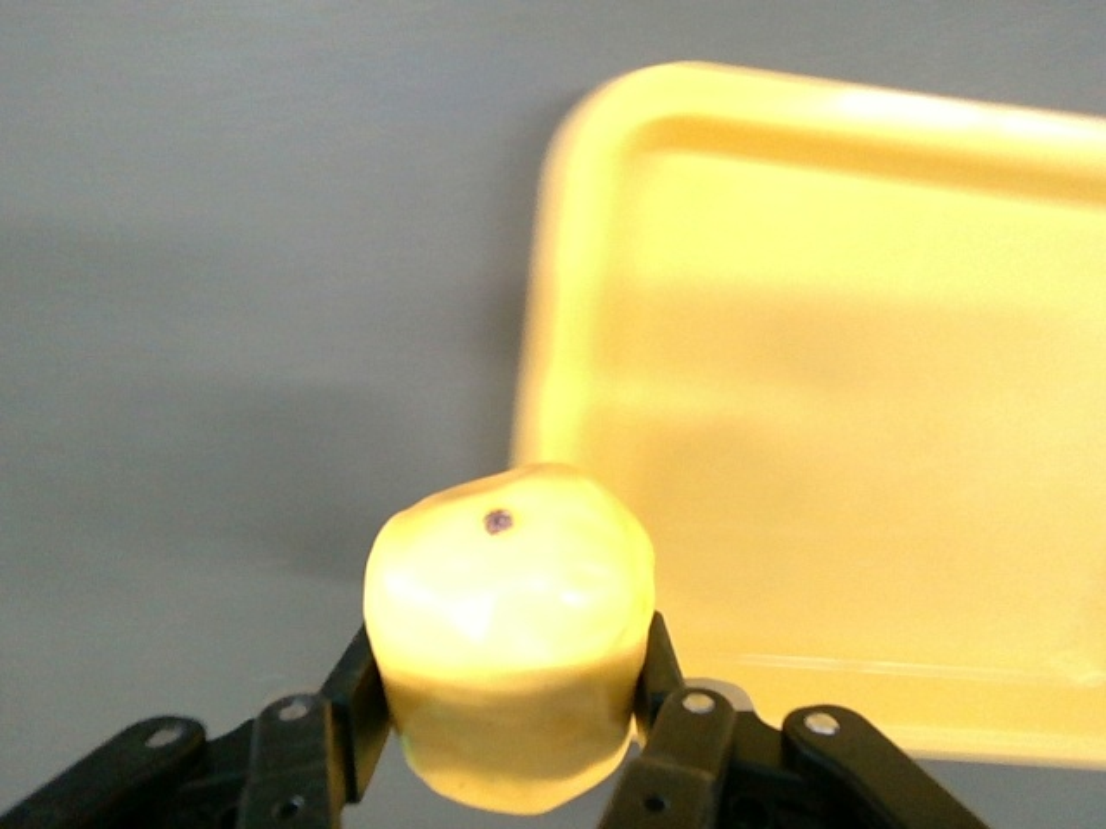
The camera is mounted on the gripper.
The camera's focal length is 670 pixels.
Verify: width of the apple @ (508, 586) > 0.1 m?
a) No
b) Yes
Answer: a
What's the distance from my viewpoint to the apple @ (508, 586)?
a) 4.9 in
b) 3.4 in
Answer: a
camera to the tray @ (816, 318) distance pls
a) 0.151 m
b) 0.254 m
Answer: b
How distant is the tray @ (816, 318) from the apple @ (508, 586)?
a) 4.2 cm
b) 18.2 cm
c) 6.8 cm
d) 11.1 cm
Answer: b
